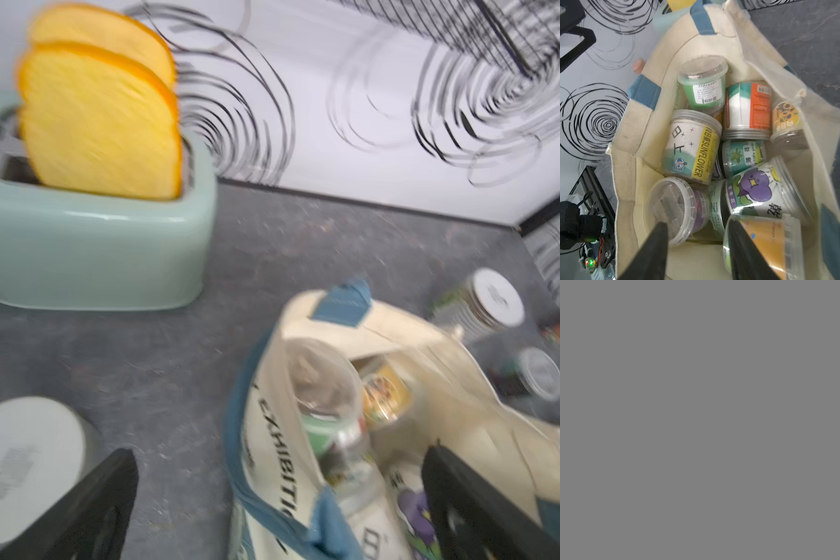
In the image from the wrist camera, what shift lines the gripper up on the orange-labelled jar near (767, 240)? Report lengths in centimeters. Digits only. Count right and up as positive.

6.1, -4.9

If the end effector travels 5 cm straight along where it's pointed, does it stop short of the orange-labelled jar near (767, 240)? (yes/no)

No.

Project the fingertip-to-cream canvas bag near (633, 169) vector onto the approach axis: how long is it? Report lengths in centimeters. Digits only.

8.6

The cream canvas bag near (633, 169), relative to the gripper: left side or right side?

left

